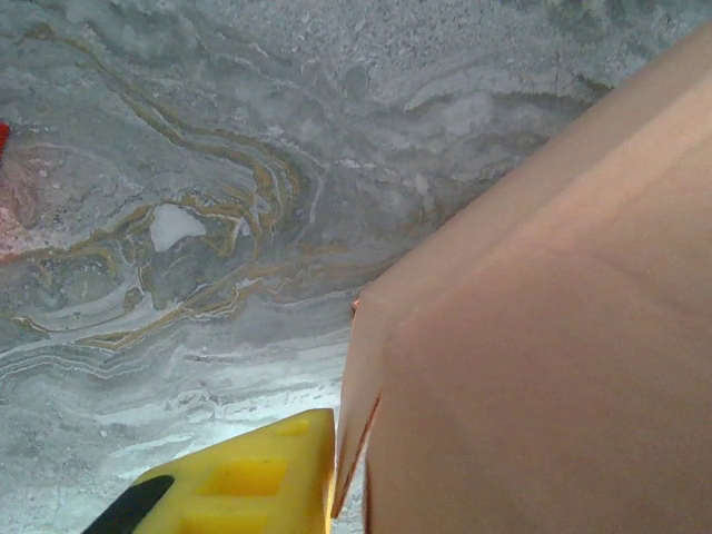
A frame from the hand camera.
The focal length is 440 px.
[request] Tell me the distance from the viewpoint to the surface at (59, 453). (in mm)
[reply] approximately 176 mm
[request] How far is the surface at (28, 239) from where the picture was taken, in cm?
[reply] approximately 17.2 cm
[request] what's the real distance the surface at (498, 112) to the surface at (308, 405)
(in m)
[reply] approximately 0.152 m
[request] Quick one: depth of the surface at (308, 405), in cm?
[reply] approximately 18.6 cm
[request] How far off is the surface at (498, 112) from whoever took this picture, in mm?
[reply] approximately 191 mm
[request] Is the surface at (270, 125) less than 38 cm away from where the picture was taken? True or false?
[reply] true
